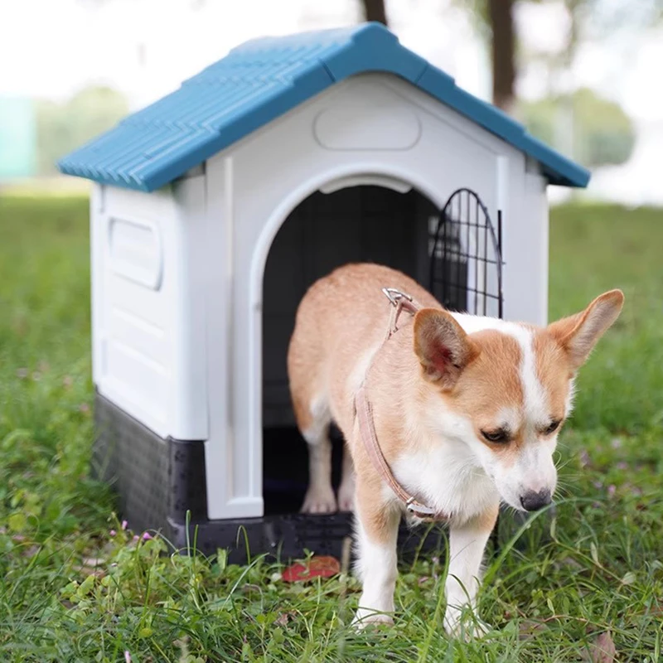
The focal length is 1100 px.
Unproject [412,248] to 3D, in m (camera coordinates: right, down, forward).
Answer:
(0.42, -0.43, 5.74)

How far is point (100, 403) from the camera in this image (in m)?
5.14

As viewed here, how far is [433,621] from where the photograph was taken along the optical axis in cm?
295

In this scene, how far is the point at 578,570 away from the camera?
3.86 meters

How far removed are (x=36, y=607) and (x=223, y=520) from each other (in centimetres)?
89

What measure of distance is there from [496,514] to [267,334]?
8.86ft

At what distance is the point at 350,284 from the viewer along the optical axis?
439 cm

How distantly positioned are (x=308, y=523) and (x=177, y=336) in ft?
2.82

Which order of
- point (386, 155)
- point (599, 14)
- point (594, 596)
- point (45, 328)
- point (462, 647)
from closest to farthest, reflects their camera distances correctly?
point (462, 647) → point (594, 596) → point (386, 155) → point (45, 328) → point (599, 14)

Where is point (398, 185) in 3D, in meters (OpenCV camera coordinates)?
(0.26, -0.58, 4.34)

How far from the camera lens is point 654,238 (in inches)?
506

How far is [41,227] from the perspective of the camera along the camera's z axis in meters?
13.4

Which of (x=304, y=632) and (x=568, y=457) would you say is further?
(x=568, y=457)

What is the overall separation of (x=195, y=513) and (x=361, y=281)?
1108 millimetres

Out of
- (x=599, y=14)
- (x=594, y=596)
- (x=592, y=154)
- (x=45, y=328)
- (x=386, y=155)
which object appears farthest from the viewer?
(x=592, y=154)

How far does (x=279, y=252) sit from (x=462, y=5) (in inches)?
513

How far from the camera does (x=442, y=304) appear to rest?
191 inches

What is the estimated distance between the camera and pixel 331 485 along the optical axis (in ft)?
16.9

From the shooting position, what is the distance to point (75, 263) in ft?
33.1

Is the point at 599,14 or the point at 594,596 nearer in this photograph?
the point at 594,596

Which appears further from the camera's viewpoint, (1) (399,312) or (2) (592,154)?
(2) (592,154)

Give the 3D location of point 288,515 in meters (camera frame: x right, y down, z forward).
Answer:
(-0.16, 0.70, 4.22)

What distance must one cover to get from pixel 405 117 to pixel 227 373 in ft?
3.93
